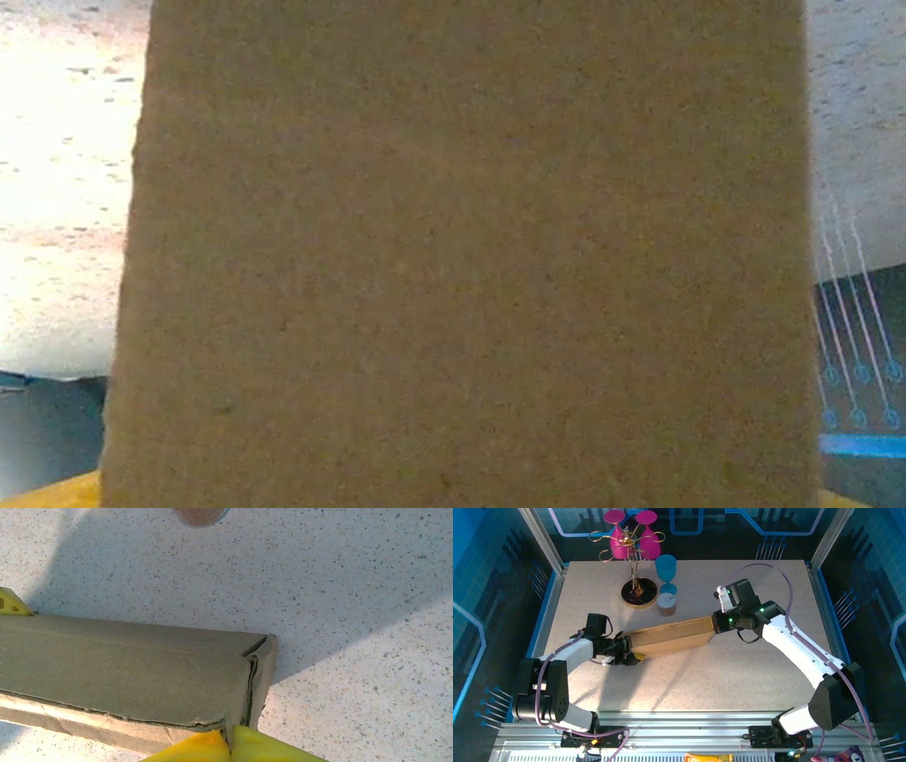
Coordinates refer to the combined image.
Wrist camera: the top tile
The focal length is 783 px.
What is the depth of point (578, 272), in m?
0.054
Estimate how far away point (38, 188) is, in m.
0.172
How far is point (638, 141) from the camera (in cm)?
5.4
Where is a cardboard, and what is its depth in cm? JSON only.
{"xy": [462, 323], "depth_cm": 5.4}
